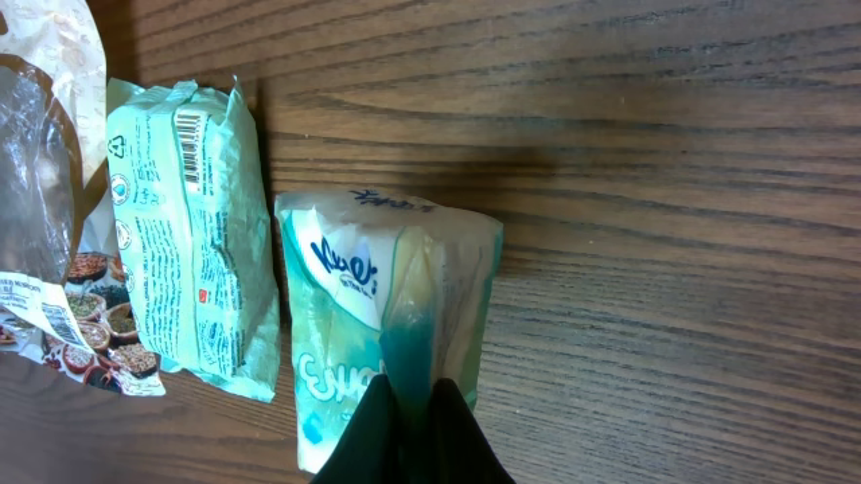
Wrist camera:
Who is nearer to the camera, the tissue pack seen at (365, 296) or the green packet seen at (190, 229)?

tissue pack

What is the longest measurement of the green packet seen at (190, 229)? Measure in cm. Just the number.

12.5

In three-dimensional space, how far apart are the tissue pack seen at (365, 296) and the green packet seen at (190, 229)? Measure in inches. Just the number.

4.5

